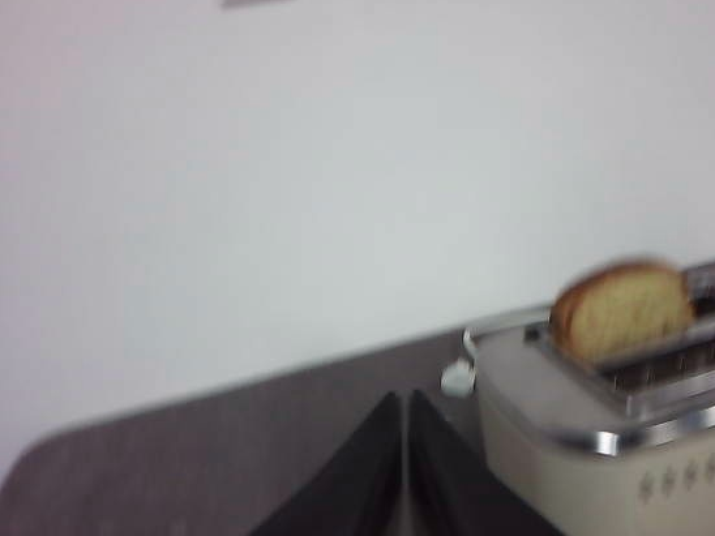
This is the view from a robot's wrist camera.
Physically, the bread is about 10.2 centimetres in length.
Looking at the bread and the toaster, the one further back is the bread.
In reality, the bread is 5.9 centimetres wide.
